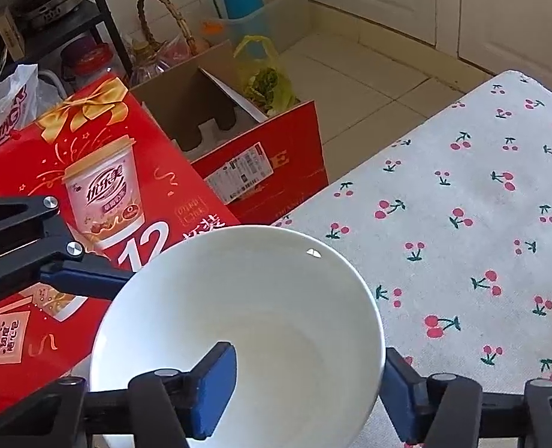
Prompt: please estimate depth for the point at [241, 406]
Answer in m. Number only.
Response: 0.162

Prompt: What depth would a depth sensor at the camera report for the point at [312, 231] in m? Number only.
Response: 0.246

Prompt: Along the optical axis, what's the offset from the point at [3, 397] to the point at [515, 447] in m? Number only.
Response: -0.091

